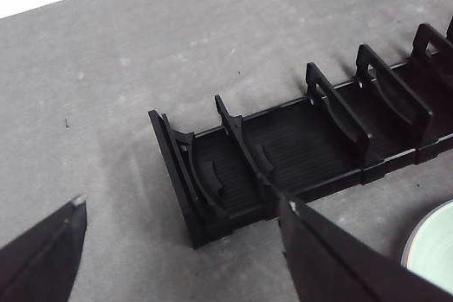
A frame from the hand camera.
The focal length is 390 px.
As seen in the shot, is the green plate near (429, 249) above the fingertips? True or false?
false
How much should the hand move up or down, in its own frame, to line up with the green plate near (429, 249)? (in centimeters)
17 cm down
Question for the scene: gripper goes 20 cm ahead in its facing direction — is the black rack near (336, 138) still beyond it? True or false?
true
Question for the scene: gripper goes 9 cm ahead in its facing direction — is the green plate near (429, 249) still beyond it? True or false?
true
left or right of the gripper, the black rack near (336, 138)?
right
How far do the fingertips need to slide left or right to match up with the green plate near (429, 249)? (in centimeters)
22 cm to the right
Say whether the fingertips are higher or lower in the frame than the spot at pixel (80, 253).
higher
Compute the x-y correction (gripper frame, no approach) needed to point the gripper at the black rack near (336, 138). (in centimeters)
17 cm to the right, 11 cm down
